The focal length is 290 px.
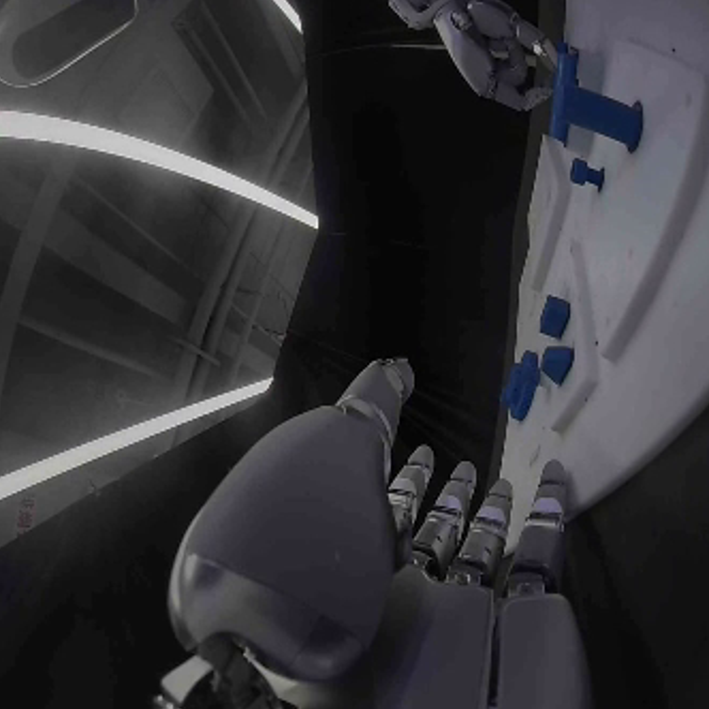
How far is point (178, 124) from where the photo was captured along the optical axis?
6.209 feet

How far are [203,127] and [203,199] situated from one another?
55.3cm

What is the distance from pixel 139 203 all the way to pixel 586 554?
104.72 inches

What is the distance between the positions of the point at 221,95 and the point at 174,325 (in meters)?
1.81

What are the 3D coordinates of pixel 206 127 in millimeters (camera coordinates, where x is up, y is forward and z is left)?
(1690, 2160, 1312)

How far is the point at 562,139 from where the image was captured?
0.18 metres

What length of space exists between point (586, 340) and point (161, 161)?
1.83 m

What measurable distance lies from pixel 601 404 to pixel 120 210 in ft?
8.37

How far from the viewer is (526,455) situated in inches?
8.80

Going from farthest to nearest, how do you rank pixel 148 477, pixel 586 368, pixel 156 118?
pixel 156 118 → pixel 148 477 → pixel 586 368

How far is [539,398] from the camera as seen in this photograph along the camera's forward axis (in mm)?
224

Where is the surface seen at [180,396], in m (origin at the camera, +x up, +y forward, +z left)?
(-0.301, 2.501, 1.688)

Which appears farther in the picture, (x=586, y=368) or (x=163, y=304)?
(x=163, y=304)

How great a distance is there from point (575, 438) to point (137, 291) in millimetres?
2636

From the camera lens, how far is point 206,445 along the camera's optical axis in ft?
3.67

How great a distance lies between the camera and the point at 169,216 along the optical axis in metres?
2.10

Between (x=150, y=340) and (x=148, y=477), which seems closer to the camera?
(x=148, y=477)

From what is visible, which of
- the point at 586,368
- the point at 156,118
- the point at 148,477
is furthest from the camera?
the point at 156,118

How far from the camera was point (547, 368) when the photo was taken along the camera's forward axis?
0.16 meters

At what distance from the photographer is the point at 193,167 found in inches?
58.53

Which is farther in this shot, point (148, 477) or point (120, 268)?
point (120, 268)

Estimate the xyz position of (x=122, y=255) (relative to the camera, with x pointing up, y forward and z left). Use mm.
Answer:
(645, 1742, 1737)

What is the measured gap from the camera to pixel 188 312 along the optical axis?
2532 mm
